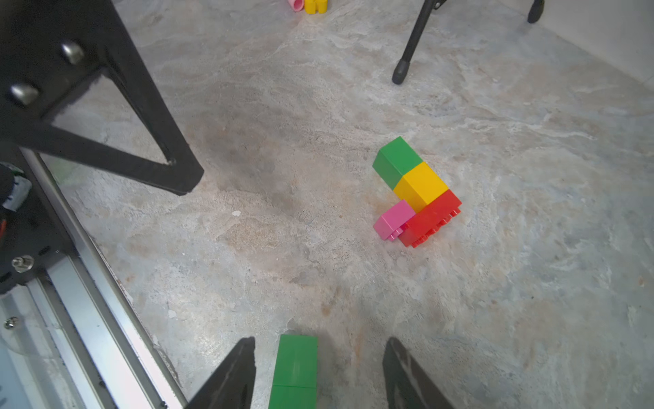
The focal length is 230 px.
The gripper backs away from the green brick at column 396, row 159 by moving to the left.
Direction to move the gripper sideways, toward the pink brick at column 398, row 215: right.
